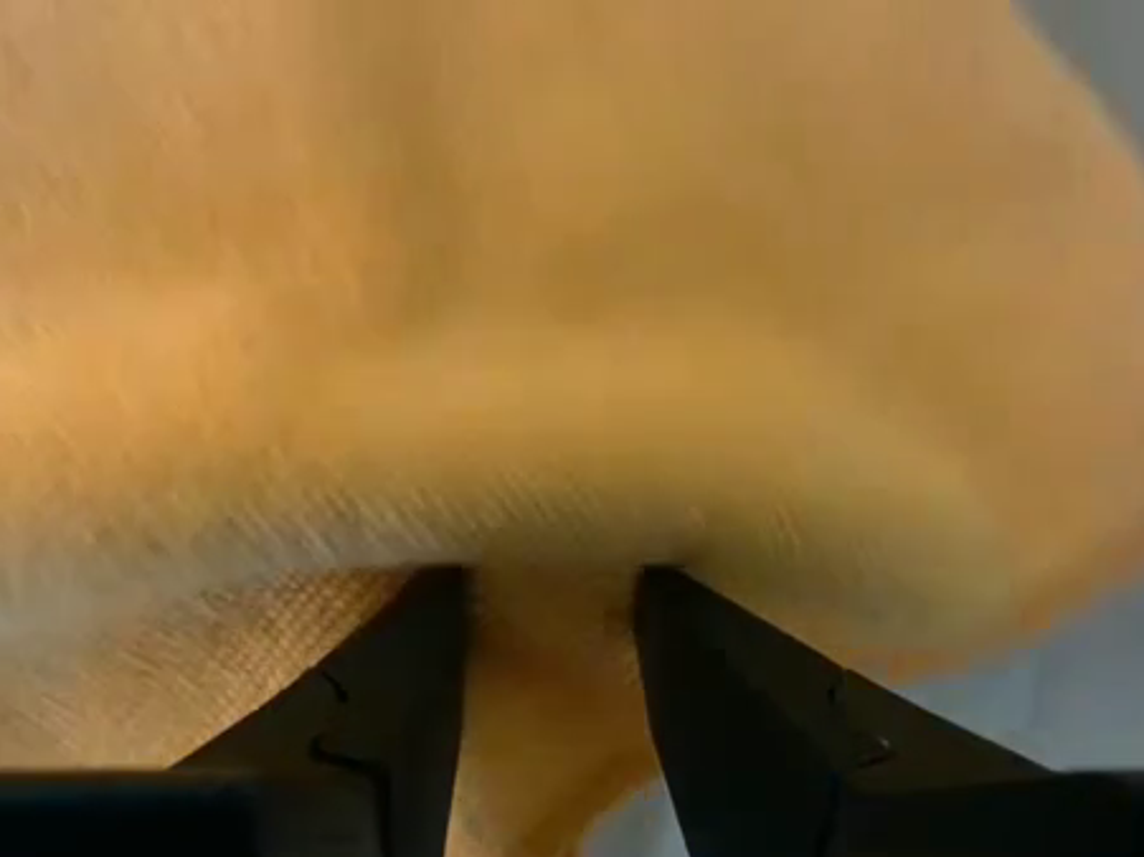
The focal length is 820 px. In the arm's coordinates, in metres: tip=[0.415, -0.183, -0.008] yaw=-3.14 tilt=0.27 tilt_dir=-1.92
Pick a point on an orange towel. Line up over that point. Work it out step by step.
Orange towel: at (544, 571)
Spot straight below the gripper: (564, 606)
Gap right in the image ≈ -0.003 m
Gap up in the image ≈ 0.006 m
Image right, in the arm's axes = (cos(yaw), sin(yaw)) = (cos(-3.14), sin(-3.14)) = (-1.000, -0.002)
Image up, in the arm's axes = (-sin(yaw), cos(yaw)) = (0.002, -1.000)
Move = gap right · image right + gap up · image up = -0.003 · (-1.000, -0.002) + 0.006 · (0.002, -1.000) = (0.003, -0.006) m
New position = tip + move = (0.415, -0.183) + (0.003, -0.006) = (0.418, -0.189) m
Length of the move = √(0.003² + (-0.006)²) = 0.007 m
Lined up before moving (within 0.02 m)? 0.007 < 0.02, so yes
